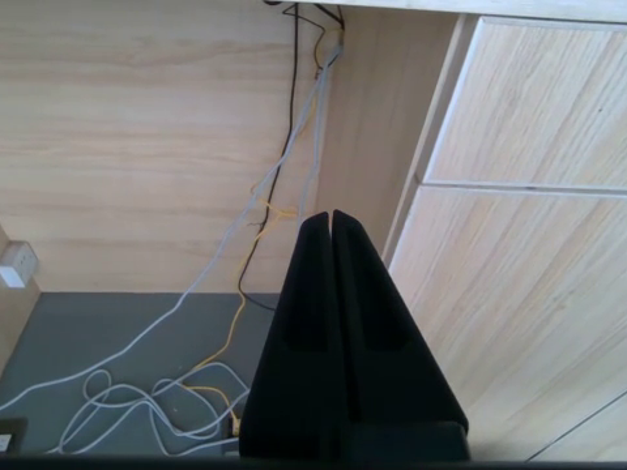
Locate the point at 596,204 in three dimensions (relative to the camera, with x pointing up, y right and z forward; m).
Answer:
(0.027, 0.257, 0.401)

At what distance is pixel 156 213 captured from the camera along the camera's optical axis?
1014mm

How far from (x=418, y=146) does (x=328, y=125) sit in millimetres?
488

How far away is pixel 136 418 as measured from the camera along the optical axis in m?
0.999

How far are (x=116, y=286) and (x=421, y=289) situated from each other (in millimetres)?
993

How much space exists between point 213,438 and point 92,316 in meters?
0.478

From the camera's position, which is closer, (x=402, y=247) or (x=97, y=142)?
(x=402, y=247)

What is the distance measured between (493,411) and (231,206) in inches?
26.56

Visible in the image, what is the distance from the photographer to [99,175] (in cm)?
93.0

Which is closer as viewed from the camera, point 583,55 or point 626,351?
point 583,55

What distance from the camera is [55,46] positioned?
2.428 ft

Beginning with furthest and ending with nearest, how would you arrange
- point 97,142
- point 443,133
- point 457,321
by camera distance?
point 97,142
point 457,321
point 443,133

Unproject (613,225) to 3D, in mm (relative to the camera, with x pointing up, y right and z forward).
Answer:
(9, 288, 424)

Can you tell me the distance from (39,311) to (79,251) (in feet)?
0.739

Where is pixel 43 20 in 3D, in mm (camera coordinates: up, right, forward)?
(354, -443, 711)

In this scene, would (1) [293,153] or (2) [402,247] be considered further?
(1) [293,153]

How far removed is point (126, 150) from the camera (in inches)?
35.02

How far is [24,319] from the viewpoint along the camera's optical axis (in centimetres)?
110.9

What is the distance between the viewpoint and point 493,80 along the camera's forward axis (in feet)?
0.989

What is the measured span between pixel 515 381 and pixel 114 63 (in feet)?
2.794

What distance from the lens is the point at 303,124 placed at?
84.8 cm

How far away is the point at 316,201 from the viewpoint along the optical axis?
0.956 meters

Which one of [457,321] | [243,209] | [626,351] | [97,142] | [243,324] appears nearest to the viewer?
[457,321]
